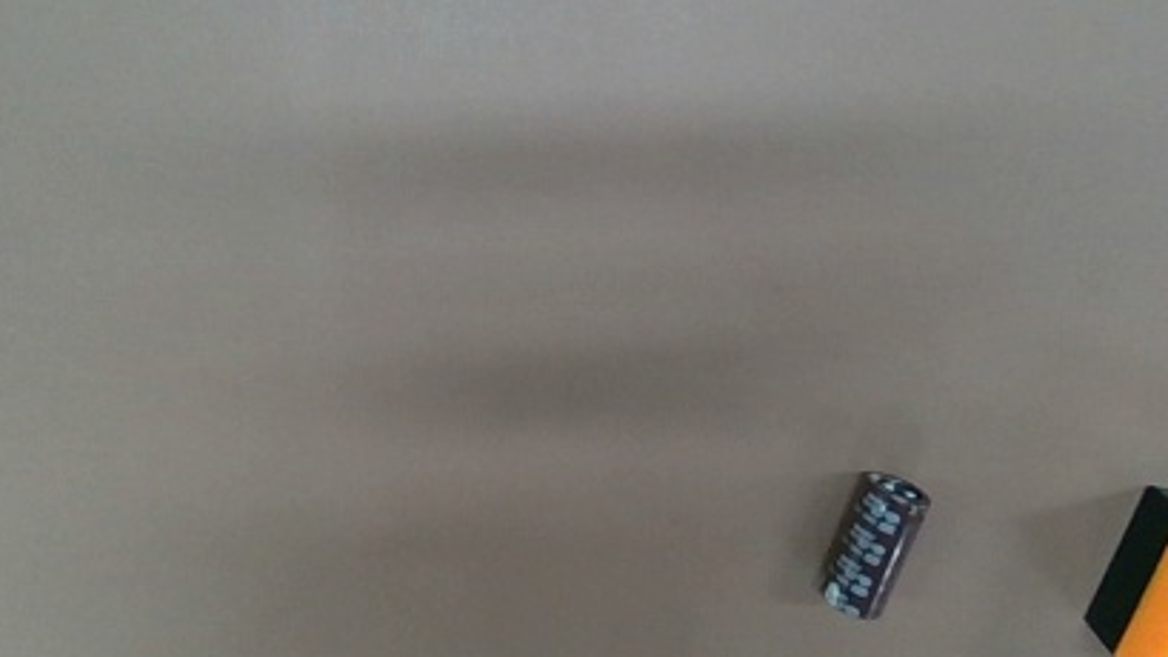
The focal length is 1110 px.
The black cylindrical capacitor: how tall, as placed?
2.6 cm
